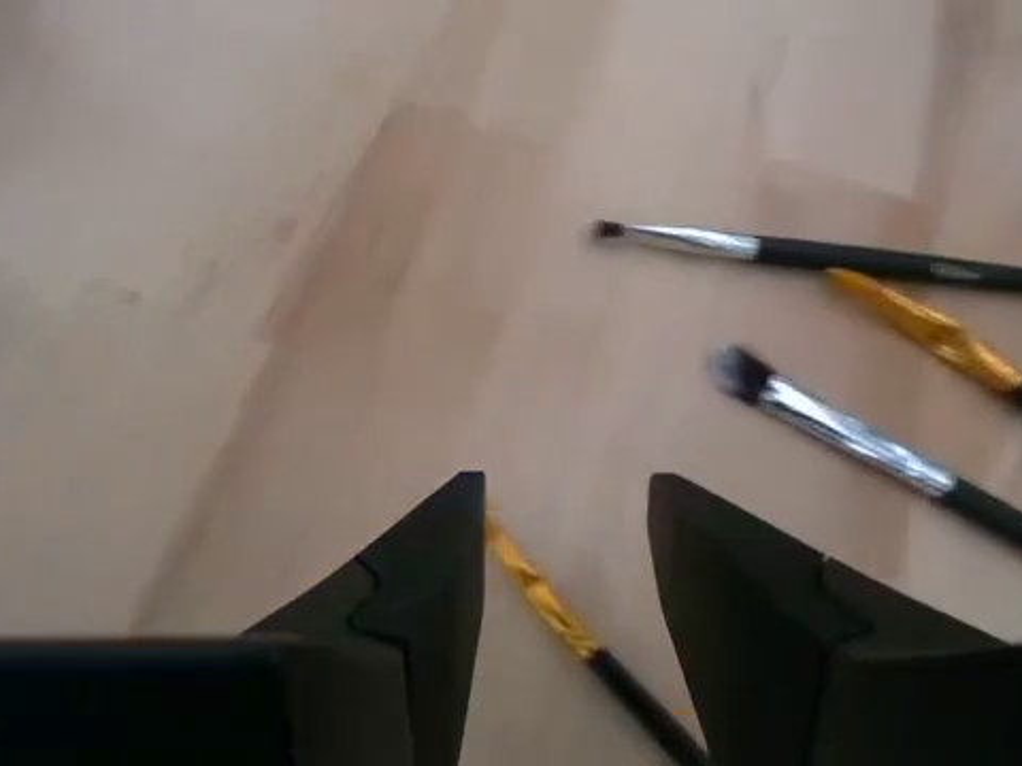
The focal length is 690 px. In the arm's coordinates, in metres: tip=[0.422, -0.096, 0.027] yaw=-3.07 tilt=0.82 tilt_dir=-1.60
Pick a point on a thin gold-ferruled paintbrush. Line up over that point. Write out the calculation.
Thin gold-ferruled paintbrush: at (548, 601)
Where the gripper would land: (544, 552)
Offset right in the image ≈ 0.000 m
Offset up in the image ≈ -0.010 m
Image right, in the arm's axes = (cos(yaw), sin(yaw)) = (cos(-3.07), sin(-3.07)) = (-0.997, -0.072)
Image up, in the arm's axes = (-sin(yaw), cos(yaw)) = (0.072, -0.997)
Move = offset right × image right + offset up × image up = 0.000 × (-0.997, -0.072) + (-0.010) × (0.072, -0.997) = (-0.001, 0.010) m
New position = tip + move = (0.422, -0.096) + (-0.001, 0.010) = (0.421, -0.086) m
Distance to move = √((-0.001)² + 0.010²) = 0.010 m
Lined up before moving (within 0.02 m)? 0.010 < 0.02, so yes
